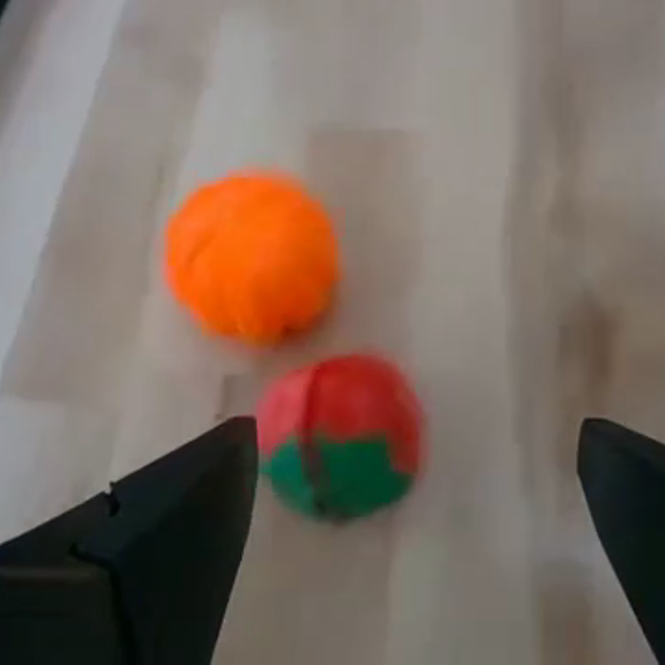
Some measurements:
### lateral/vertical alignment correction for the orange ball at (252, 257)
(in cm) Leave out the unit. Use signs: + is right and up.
[-4.2, +2.0]

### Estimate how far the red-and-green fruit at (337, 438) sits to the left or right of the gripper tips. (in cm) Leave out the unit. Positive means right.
-1.7

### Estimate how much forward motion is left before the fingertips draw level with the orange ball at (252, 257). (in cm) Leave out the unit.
6.6

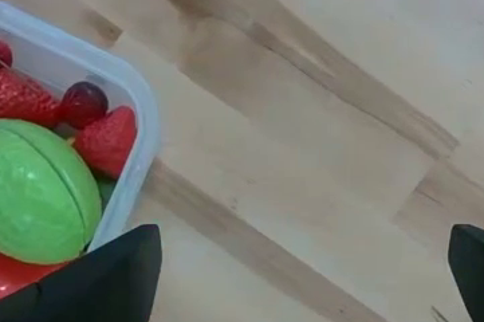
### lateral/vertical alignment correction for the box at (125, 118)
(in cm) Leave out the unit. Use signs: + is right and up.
[-8.4, +0.5]

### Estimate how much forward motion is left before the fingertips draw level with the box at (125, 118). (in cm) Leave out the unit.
10.9

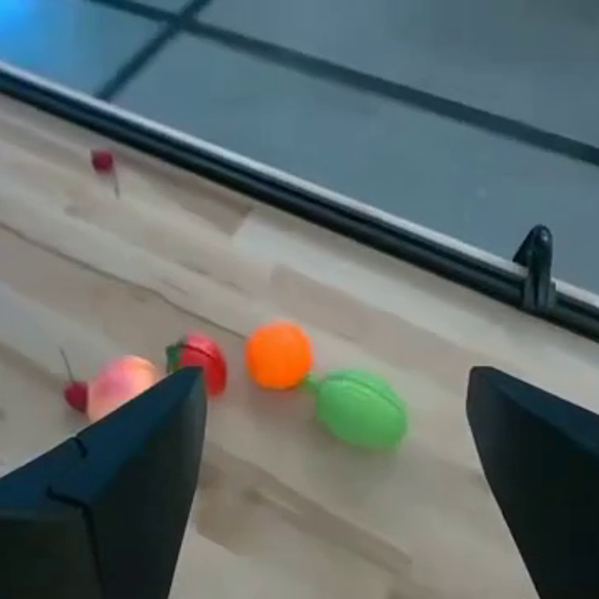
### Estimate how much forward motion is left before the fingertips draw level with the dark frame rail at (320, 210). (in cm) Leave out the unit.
39.8

